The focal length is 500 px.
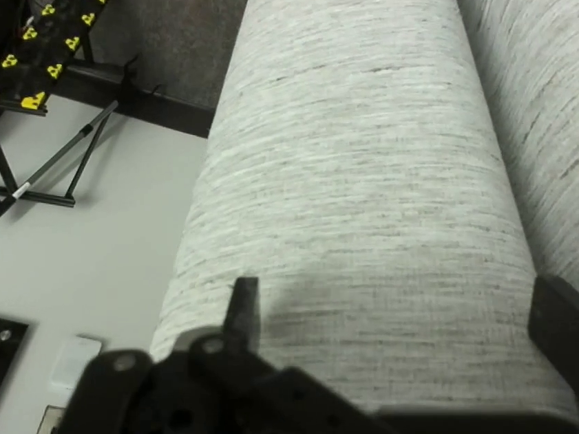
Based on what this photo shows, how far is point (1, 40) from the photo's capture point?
1.707 metres

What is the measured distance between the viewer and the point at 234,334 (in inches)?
4.80

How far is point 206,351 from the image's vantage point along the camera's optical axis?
11.2 cm

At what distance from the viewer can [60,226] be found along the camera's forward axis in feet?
5.210

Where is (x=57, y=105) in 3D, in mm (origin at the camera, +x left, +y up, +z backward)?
(873, 420, -1926)

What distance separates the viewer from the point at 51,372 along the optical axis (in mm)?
1299

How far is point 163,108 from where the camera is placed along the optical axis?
6.868ft

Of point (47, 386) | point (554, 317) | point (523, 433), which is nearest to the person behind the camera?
point (523, 433)

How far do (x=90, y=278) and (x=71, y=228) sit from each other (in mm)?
199

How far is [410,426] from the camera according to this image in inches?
3.59

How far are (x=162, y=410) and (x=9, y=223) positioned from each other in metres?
1.663

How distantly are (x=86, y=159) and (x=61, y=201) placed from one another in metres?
0.193

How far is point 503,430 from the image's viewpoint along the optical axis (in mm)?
89

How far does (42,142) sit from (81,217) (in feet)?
1.225

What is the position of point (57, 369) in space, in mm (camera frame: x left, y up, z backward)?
(593, -391, -1291)

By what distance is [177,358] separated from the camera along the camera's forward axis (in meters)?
0.116

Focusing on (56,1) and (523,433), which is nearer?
(523,433)

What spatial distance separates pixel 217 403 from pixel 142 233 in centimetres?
162.3

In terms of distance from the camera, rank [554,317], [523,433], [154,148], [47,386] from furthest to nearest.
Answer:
[154,148] > [47,386] > [554,317] > [523,433]

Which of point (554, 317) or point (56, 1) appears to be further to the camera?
point (56, 1)

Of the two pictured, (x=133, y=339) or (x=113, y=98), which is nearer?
(x=133, y=339)

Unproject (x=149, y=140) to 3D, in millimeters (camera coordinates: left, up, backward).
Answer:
(536, 292, -1946)

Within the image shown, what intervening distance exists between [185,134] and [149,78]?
0.294m
